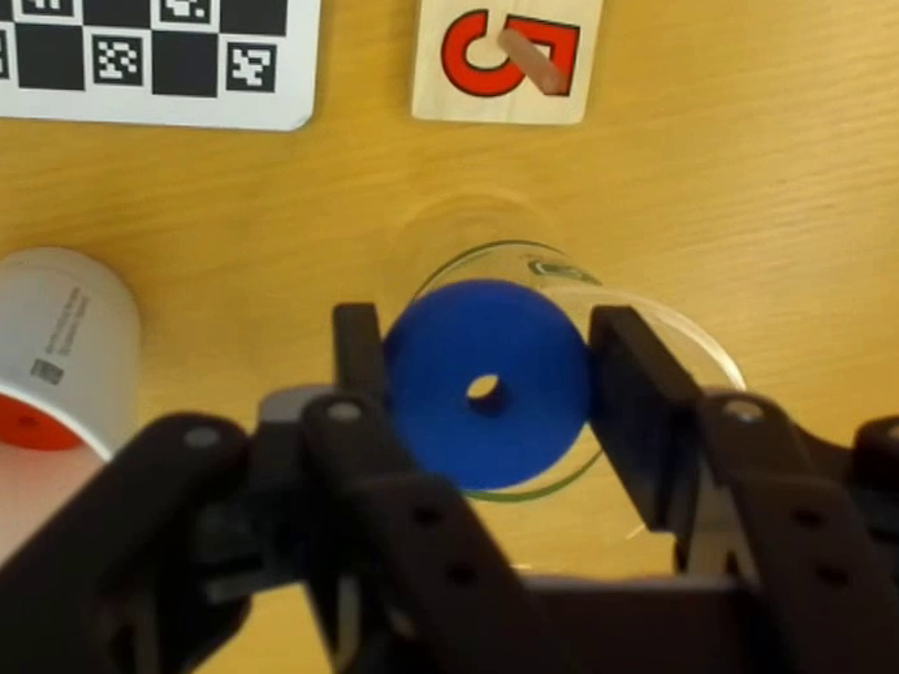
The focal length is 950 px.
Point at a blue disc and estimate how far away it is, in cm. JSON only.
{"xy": [482, 329], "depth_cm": 16.2}
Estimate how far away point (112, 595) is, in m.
0.092
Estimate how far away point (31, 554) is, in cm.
9.7
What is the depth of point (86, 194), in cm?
31.1
